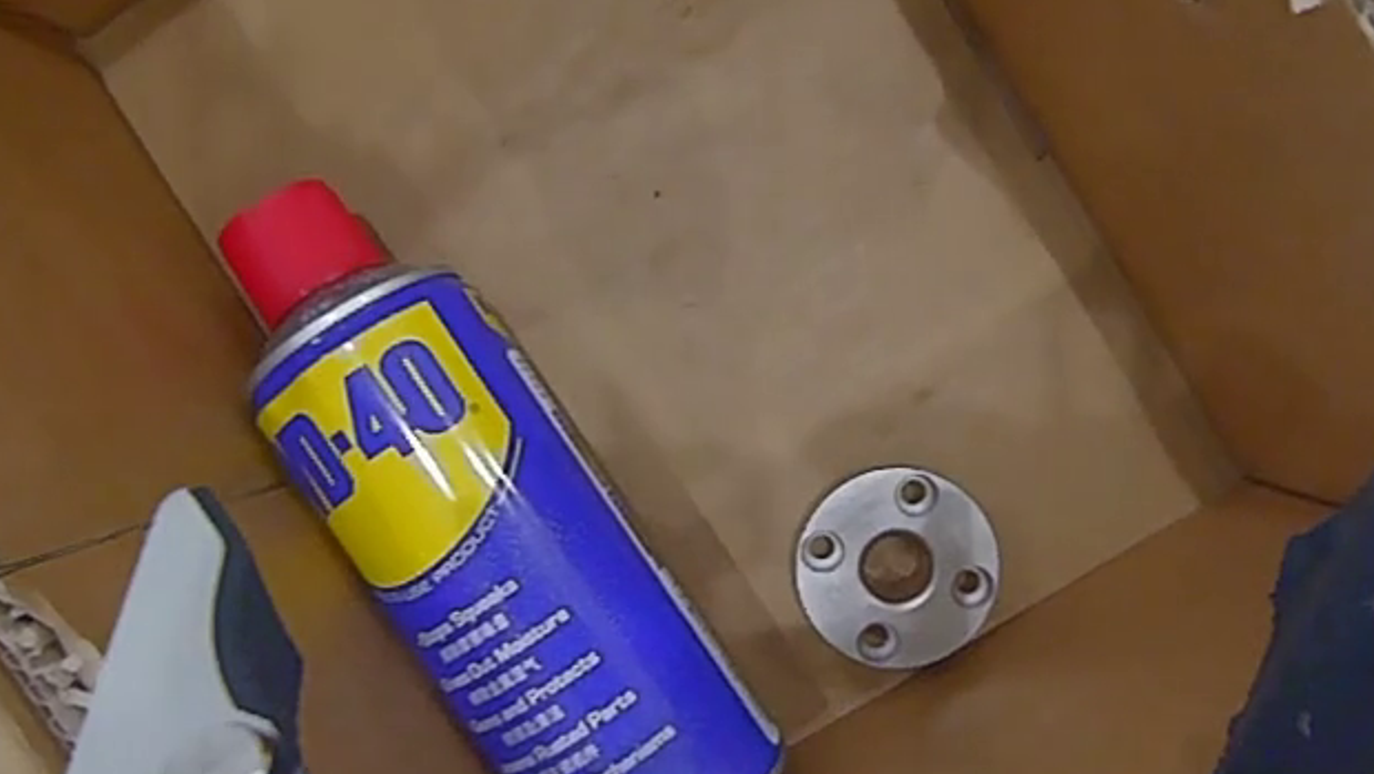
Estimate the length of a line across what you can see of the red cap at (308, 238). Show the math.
Real size ≈ 3.3 cm
Opposite edges: (235, 280), (355, 213)
Size in the image = √((355 − 235)² + (280 − 213)²) = 137 px
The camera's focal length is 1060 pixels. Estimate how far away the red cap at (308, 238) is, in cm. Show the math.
Distance = focal length × real size / size in the image = 1060 × 3.3 / 137 = 25.5 cm
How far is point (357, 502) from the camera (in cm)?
24.8
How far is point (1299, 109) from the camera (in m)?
0.171
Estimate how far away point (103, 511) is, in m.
0.200
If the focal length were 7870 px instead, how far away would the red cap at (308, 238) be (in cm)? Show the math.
Distance = focal length × real size / size in the image = 7870 × 3.3 / 137 = 189.6 cm
